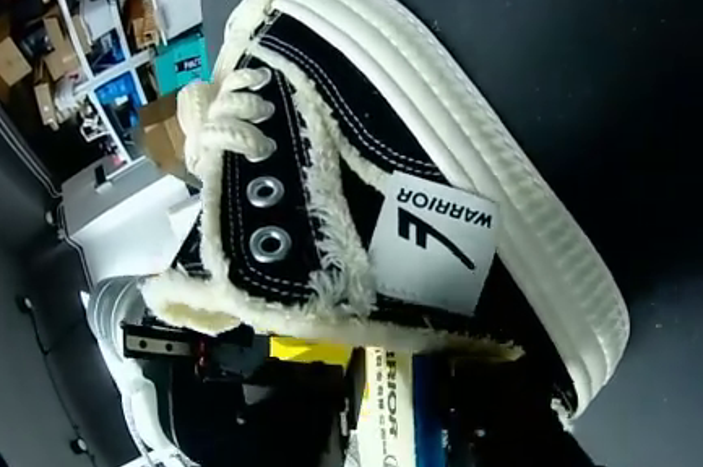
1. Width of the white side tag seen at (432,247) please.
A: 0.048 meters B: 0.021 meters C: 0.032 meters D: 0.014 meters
C
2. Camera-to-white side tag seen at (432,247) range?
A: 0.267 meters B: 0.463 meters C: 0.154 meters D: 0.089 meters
D
